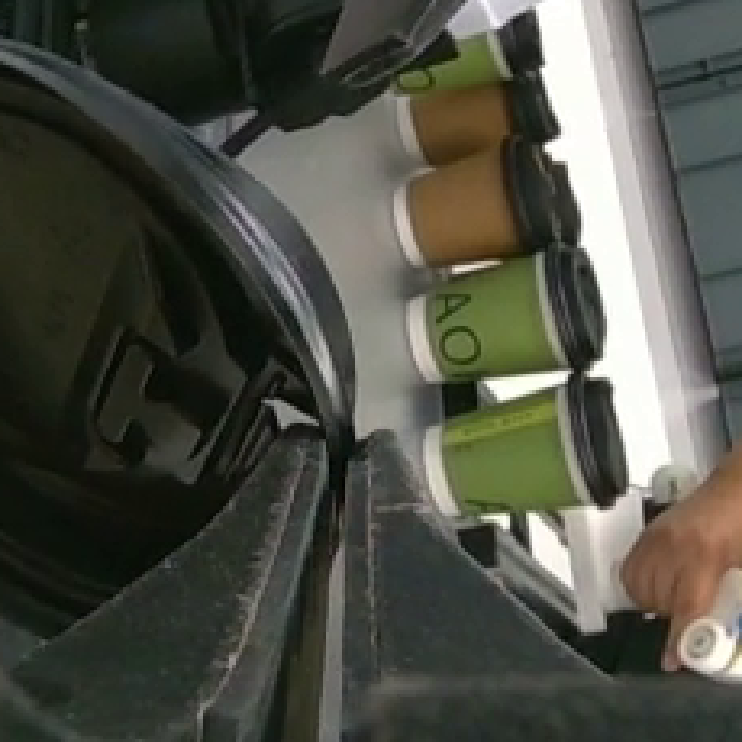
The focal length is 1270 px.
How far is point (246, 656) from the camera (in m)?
0.08
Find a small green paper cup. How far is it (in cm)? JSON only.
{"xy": [517, 317], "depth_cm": 82.9}
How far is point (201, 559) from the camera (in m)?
0.10
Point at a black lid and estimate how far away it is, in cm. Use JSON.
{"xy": [595, 427], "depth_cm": 79.6}
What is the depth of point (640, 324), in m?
2.42
